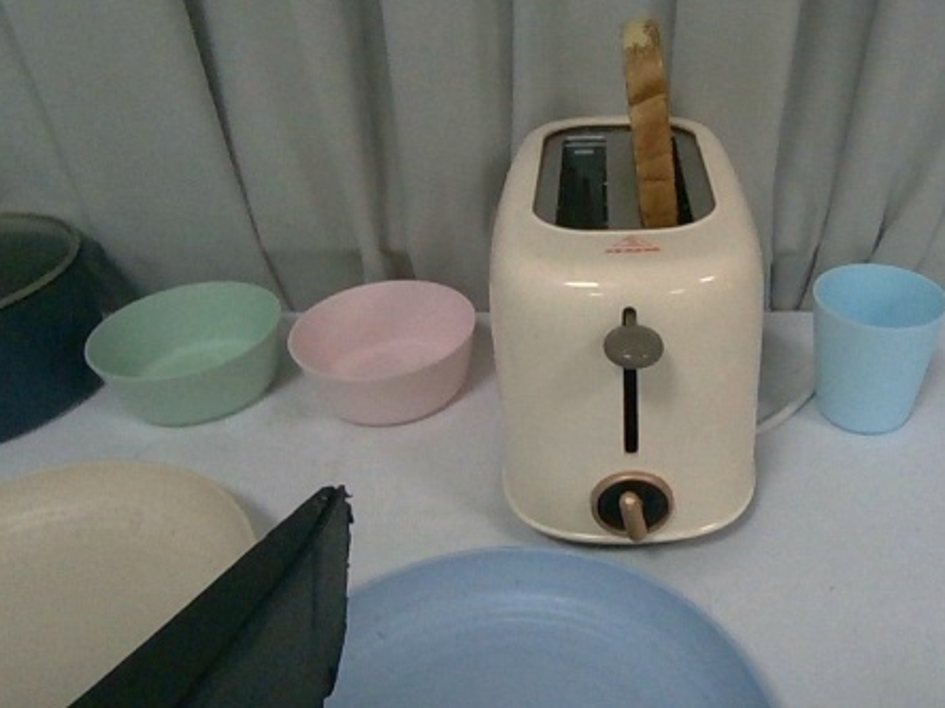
The span of the blue cup from edge to edge is 0.065 meters.
In this image, the depth of the blue cup is roughly 0.455 meters.
The z-distance from the camera to the pot seen at [3, 292] is 0.493 meters.
